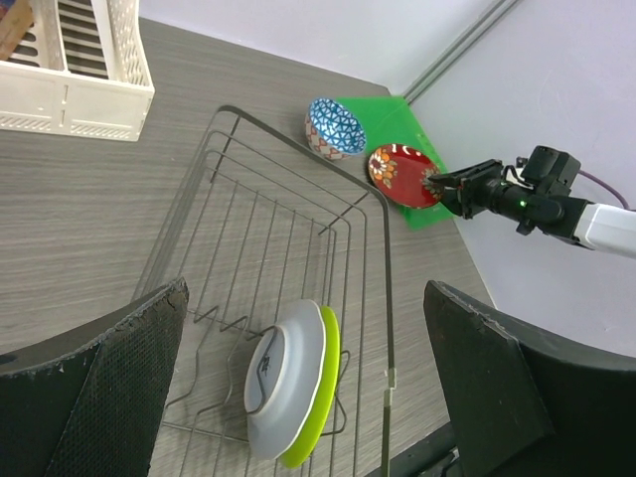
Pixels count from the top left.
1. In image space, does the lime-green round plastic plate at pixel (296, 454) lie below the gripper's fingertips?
yes
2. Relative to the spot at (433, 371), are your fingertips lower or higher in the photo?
higher
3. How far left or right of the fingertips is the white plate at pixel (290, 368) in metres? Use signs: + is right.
-0.020
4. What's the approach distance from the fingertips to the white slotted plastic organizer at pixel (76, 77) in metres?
0.282
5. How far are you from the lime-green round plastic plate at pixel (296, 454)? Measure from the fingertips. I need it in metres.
0.230
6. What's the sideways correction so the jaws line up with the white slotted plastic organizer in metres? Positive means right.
-0.230
